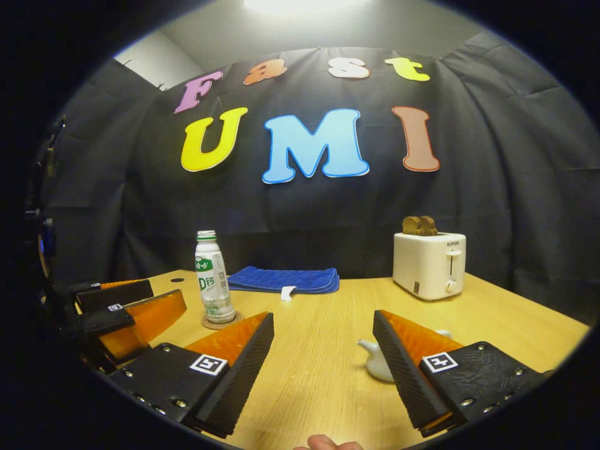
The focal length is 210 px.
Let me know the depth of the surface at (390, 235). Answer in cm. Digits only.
59.1

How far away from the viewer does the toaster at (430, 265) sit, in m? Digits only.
0.345

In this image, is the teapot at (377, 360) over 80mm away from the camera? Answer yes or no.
yes

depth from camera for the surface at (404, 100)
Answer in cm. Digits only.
59.0

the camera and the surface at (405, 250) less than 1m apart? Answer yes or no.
yes

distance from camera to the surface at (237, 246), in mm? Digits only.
681

